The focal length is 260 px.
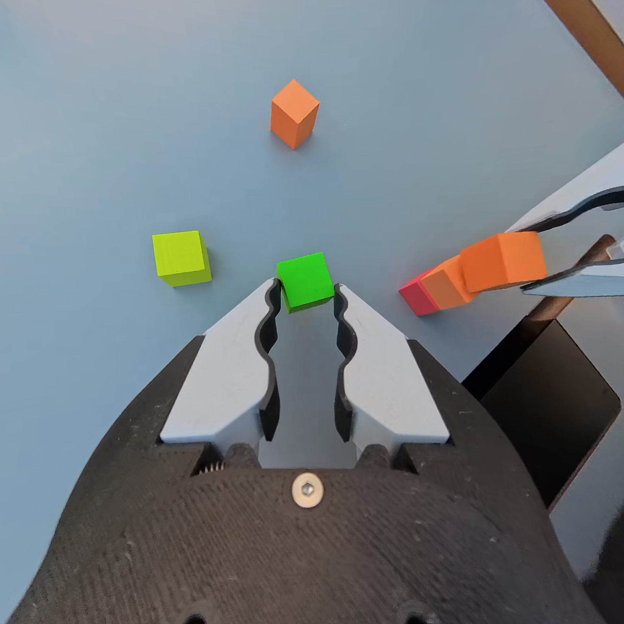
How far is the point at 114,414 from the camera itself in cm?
15.6

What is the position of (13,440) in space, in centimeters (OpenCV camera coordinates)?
(-16.5, 7.1, 14.5)

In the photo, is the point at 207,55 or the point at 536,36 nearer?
the point at 207,55

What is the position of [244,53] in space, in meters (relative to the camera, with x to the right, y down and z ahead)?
(-0.055, -0.211, 0.214)

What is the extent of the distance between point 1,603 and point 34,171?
0.24 metres

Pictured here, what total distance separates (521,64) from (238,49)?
29.0cm

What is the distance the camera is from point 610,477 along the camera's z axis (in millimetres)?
213

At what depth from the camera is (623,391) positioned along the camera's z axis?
231 millimetres

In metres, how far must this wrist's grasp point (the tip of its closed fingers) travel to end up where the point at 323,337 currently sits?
0.05

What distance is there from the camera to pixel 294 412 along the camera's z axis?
176 mm

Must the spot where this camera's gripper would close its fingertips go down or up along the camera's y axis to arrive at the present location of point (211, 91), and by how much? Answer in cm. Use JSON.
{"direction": "up", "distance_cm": 15.6}

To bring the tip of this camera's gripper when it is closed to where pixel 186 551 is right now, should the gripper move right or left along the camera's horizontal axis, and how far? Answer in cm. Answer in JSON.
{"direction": "left", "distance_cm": 2.1}

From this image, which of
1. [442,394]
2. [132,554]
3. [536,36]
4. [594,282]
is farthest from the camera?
[536,36]

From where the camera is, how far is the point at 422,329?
0.670ft

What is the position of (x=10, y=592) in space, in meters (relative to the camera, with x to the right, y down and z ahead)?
(-0.154, 0.144, 0.134)

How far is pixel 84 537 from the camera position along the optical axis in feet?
0.15

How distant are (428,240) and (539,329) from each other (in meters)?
0.13

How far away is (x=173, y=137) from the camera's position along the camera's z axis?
0.626 feet

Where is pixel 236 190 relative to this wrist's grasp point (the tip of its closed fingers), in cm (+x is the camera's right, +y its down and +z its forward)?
(-5.6, -7.5, 4.1)

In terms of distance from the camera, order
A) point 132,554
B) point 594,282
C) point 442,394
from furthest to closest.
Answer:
point 594,282 > point 442,394 > point 132,554

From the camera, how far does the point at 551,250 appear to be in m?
0.24

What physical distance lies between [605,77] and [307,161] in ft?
1.23

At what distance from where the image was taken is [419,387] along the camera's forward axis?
0.248ft

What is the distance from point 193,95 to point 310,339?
0.671 feet

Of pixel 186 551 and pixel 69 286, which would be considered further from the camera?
pixel 69 286

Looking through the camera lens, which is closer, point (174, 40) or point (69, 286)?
point (69, 286)

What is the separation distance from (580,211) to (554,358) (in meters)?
0.15
